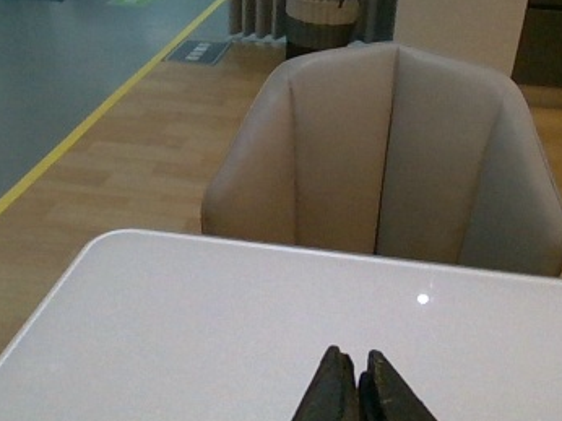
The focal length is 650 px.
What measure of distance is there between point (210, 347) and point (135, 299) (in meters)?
0.115

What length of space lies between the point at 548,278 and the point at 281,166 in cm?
35.3

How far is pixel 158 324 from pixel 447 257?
401 mm

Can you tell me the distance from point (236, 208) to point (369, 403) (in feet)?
2.484

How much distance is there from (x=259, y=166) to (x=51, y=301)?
0.301m

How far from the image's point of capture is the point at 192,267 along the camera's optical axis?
768 millimetres

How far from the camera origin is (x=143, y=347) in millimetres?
632

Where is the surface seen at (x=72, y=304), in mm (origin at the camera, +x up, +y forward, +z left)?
(-101, 690, 222)

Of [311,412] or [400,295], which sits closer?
[311,412]

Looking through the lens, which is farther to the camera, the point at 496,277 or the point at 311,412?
the point at 496,277

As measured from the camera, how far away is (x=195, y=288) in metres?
0.725

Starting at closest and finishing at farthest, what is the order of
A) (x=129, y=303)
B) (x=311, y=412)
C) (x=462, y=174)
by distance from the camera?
(x=311, y=412) → (x=129, y=303) → (x=462, y=174)

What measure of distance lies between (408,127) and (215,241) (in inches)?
11.22

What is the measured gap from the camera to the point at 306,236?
2.928ft

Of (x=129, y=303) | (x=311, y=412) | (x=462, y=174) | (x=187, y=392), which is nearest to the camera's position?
(x=311, y=412)

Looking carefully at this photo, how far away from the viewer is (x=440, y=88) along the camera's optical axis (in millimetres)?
811

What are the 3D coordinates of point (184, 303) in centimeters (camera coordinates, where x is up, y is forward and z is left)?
(-10.0, 70.1, 10.4)

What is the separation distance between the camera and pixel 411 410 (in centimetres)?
8.2

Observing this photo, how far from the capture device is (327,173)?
0.851m

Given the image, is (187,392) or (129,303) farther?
(129,303)

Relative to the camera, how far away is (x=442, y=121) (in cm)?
81.3

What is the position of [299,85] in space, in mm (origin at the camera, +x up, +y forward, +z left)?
(159, 834, -24)

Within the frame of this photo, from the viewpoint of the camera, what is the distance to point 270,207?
85.1 cm
